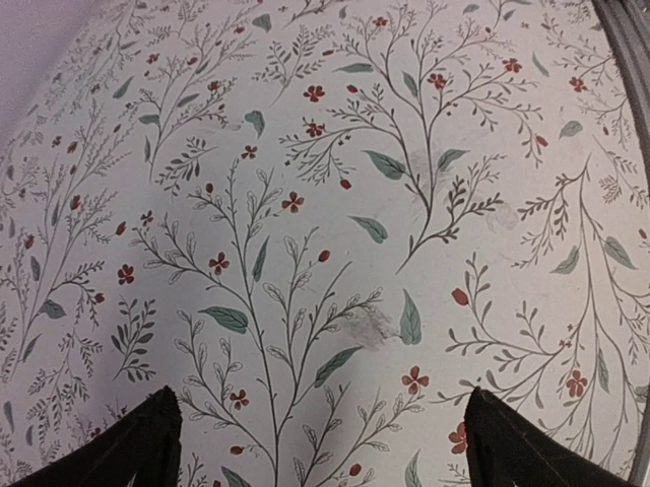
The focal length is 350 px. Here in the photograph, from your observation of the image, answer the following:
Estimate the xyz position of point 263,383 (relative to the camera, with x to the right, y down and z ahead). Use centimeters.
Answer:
(-3.4, 8.5, 19.0)

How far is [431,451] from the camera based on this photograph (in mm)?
162

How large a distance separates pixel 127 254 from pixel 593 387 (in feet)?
1.091

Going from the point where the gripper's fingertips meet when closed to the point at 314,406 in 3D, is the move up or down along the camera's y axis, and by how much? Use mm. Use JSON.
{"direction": "down", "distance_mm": 44}

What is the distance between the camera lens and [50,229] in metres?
0.257

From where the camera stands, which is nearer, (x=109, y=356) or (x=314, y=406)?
(x=314, y=406)

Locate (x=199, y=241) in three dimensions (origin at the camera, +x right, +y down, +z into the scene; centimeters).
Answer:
(-8.3, 0.2, 22.5)

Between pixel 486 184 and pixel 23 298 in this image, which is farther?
pixel 23 298

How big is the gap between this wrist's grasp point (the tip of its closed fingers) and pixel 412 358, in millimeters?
103

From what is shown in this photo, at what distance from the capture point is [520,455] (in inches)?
2.38

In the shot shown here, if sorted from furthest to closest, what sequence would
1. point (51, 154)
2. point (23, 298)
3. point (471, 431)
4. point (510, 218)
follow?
point (51, 154) > point (23, 298) > point (510, 218) > point (471, 431)

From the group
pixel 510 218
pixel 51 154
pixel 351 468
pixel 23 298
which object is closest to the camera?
pixel 351 468

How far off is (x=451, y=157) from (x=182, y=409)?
9.48 inches

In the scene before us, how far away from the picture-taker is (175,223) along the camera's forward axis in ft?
0.765

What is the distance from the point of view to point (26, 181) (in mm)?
288

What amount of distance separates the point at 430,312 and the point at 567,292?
0.091m

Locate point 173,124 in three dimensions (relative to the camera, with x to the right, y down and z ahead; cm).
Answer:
(-12.7, -9.7, 26.6)

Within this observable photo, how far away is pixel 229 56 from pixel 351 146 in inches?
6.27

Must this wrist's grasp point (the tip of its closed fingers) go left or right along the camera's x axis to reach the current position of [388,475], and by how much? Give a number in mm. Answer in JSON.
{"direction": "right", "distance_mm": 37}

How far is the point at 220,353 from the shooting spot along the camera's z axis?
19.9 centimetres

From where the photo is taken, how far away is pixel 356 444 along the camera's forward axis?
0.559ft

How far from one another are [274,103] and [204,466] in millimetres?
261

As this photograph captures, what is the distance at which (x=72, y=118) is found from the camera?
30.3 cm

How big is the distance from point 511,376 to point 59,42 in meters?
0.675

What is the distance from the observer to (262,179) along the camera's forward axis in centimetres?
23.3

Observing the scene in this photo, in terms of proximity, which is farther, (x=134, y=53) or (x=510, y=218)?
(x=134, y=53)

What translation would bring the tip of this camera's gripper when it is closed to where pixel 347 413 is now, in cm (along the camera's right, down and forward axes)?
(1.4, 4.6, 8.3)
